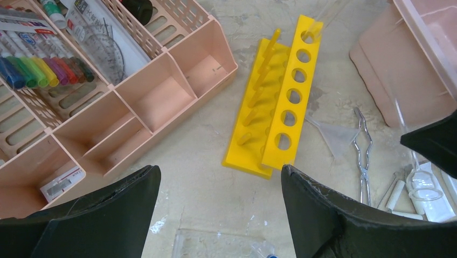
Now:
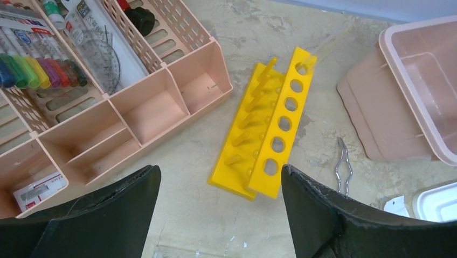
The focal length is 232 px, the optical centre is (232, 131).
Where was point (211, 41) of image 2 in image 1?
[210, 19]
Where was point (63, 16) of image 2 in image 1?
[64, 15]
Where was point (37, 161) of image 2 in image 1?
[58, 157]
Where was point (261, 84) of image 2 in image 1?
[266, 59]
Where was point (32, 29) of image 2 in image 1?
[35, 30]
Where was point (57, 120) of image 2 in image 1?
[70, 116]
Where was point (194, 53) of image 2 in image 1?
[193, 34]
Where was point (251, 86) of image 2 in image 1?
[257, 63]
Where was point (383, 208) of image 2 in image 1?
[408, 176]
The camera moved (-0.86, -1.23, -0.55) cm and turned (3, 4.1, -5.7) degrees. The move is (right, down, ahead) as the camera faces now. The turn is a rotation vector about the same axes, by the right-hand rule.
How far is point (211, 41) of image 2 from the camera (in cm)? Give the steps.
Match in image 1: (210, 19)
Lens distortion: small
With the camera's turn undone = (210, 19) rotated by (-3, -4.1, 5.7) degrees = (204, 30)
Parallax in y = 30 − 41 = -11 px
Pixels from centre = 30 − 131 = -101 px
Depth = (focal length × move down − pixels from centre × move ahead) / parallax = (232 × (-1.23) − (-101) × (-0.55)) / (-11) = (-285.36 − 55.55) / (-11) = -340.91 / (-11) = 31.0 cm
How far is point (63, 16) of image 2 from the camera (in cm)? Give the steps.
Match in image 1: (64, 15)
Lens distortion: small
With the camera's turn undone = (64, 15) rotated by (-3, -4.1, 5.7) degrees = (55, 7)
Parallax in y = 7 − 16 = -9 px, too small to triangulate
Depth by eye ≈ 35.5 cm
